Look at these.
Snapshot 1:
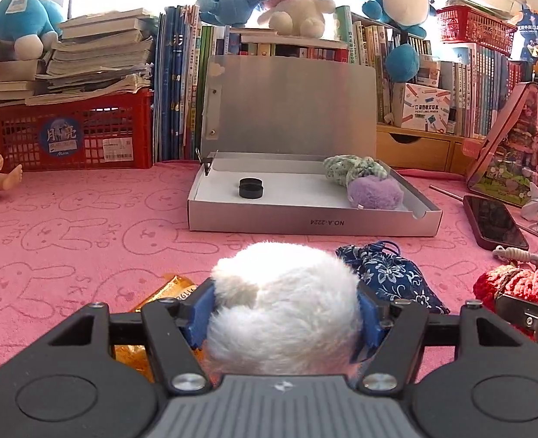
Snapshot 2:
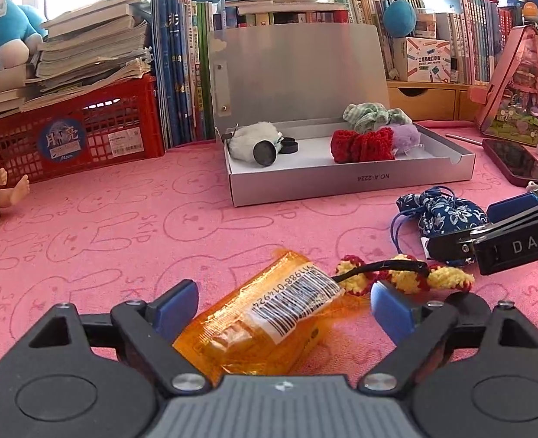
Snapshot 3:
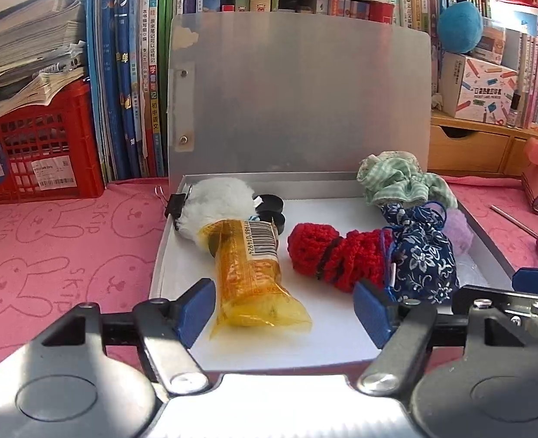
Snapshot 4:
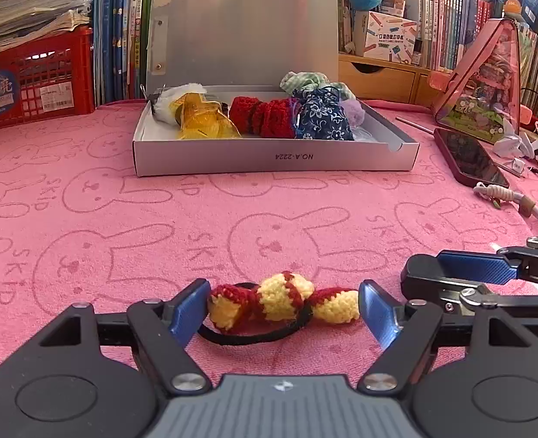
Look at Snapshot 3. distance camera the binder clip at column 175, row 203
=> About 29.4cm.
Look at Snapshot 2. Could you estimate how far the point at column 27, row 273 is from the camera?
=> About 24.8cm.
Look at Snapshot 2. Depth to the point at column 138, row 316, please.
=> About 8.8cm.
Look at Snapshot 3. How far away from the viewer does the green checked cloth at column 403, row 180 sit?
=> About 31.5cm.
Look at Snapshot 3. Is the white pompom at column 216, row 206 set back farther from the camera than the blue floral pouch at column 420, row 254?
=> Yep.
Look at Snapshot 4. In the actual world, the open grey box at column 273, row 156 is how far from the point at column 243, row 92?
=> About 22.5cm.
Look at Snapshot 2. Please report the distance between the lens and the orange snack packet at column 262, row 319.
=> About 13.7cm.
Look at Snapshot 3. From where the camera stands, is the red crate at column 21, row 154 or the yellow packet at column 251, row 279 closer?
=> The yellow packet.
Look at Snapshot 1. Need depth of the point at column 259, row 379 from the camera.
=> About 6.2cm.
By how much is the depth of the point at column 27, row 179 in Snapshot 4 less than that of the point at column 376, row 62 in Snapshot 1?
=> 33.9cm.
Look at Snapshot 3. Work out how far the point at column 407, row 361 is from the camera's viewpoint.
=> About 6.5cm.
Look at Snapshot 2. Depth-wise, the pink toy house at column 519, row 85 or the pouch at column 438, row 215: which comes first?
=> The pouch.
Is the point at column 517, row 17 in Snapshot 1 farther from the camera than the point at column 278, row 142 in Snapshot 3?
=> Yep.
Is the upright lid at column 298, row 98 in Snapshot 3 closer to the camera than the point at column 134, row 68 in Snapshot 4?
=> Yep.
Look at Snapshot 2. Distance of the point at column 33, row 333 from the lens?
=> About 7.1cm.
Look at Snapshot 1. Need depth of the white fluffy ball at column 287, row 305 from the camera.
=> About 11.8cm.
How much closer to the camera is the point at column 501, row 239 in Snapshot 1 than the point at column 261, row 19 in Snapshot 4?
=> 12.3cm.
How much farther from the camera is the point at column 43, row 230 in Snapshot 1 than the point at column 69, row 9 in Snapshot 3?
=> 7.6cm.
